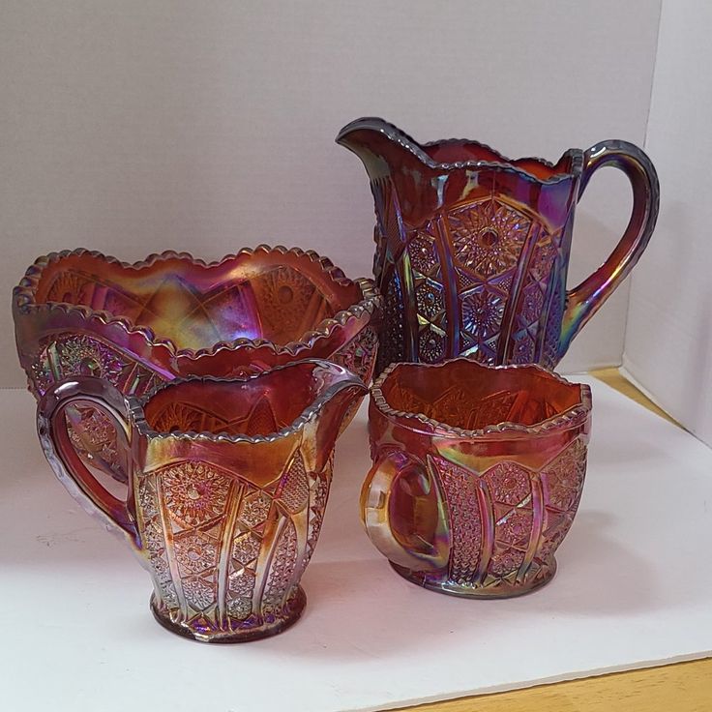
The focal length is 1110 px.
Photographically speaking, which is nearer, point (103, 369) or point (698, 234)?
point (103, 369)

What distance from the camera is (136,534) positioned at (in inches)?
20.1

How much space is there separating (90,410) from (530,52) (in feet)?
1.38

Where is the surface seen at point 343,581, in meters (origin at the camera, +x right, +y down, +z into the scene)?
(-0.01, 0.12, 0.57)

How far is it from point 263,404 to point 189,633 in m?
0.12

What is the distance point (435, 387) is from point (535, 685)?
182 millimetres

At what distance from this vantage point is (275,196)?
0.80 meters

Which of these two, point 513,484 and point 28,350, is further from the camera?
point 28,350

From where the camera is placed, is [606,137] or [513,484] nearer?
[513,484]

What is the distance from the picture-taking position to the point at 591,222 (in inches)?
34.0

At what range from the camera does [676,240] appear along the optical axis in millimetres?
813

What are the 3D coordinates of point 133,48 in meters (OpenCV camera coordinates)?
(-0.15, -0.21, 0.75)

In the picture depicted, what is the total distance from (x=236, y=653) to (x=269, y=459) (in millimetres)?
92

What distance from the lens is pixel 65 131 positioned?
2.49 feet

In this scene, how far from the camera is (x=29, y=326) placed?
24.5 inches

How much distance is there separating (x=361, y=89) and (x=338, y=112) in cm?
2

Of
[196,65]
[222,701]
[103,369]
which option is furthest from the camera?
[196,65]

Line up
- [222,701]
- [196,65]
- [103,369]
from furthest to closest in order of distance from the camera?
[196,65], [103,369], [222,701]

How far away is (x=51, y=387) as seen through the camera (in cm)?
50

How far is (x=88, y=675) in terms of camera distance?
48cm

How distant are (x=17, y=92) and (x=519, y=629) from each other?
481 mm

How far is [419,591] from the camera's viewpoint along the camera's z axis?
0.56m

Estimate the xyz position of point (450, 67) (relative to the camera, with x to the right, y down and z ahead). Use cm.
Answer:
(7, -21, 80)
